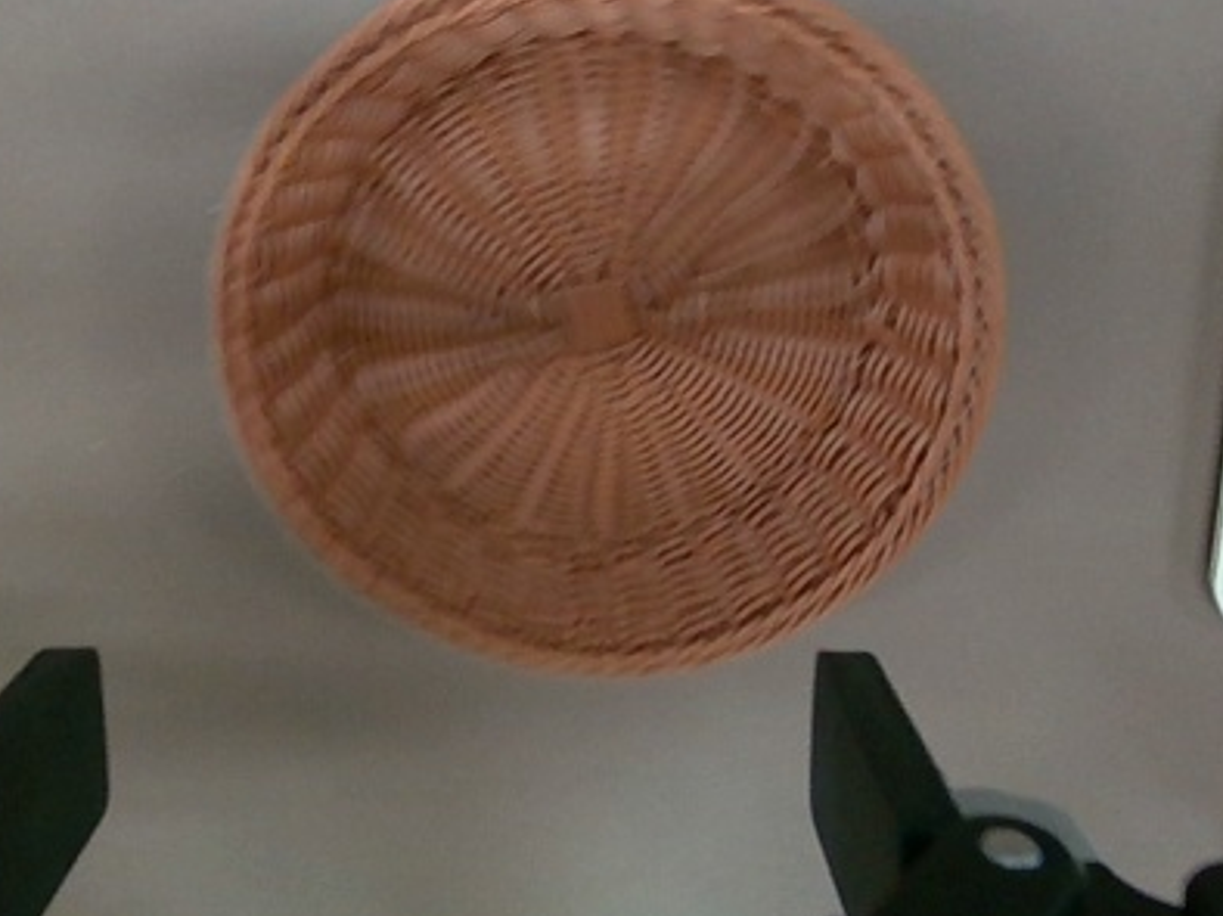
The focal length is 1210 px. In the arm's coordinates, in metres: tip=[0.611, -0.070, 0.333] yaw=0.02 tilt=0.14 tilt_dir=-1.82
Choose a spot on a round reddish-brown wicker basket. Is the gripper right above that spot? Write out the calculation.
Round reddish-brown wicker basket: pixel (606, 290)
Going straight down, the gripper lands at: (552, 171)
Error right in the picture ≈ 0.021 m
Error up in the picture ≈ -0.049 m
Picture right, in the arm's axes = (cos(yaw), sin(yaw)) = (cos(0.02), sin(0.02)) = (1.000, 0.020)
Picture up, in the arm's axes = (-sin(yaw), cos(yaw)) = (-0.020, 1.000)
Move = error right · picture right + error up · picture up = 0.021 · (1.000, 0.020) + (-0.049) · (-0.020, 1.000) = (0.022, -0.049) m
New position = tip + move = (0.611, -0.070) + (0.022, -0.049) = (0.633, -0.119) m
Length of the move = √(0.022² + (-0.049)²) = 0.054 m
Lined up (within 0.02 m)? 0.054 ≥ 0.02, so no
